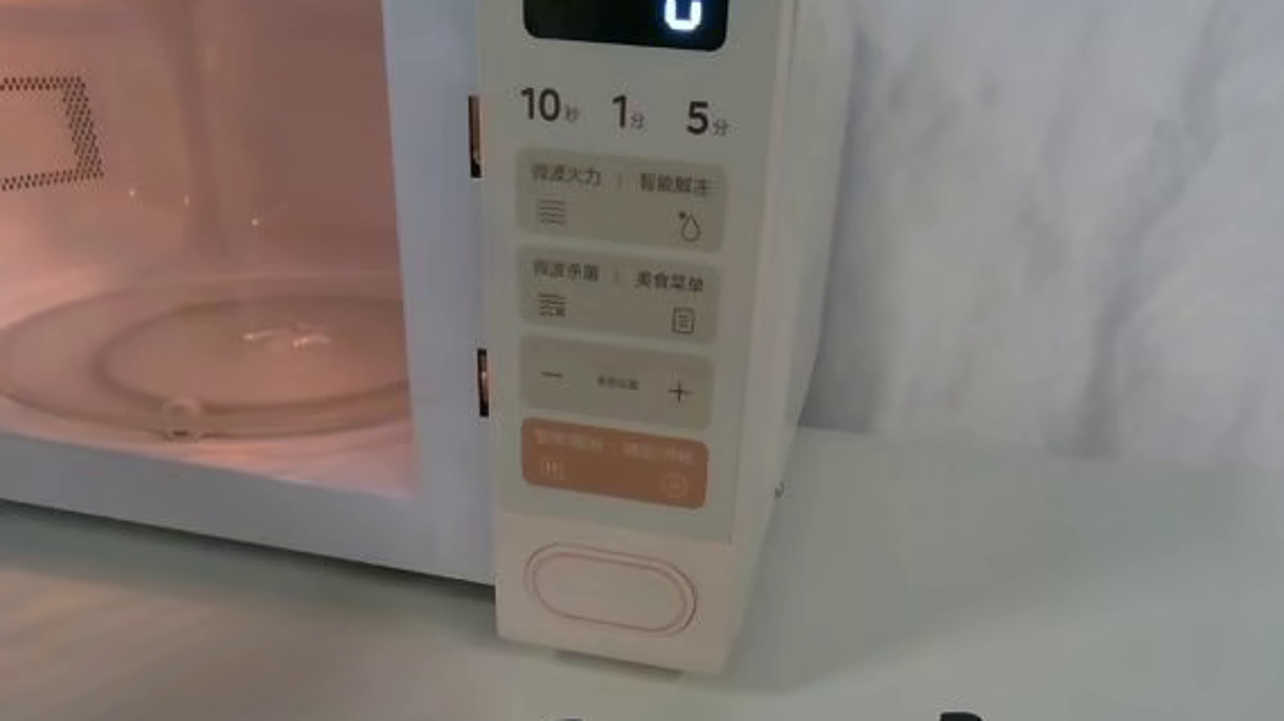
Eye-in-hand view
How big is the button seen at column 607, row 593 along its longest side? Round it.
I'd guess 6 centimetres.
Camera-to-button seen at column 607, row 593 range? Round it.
Around 29 centimetres.
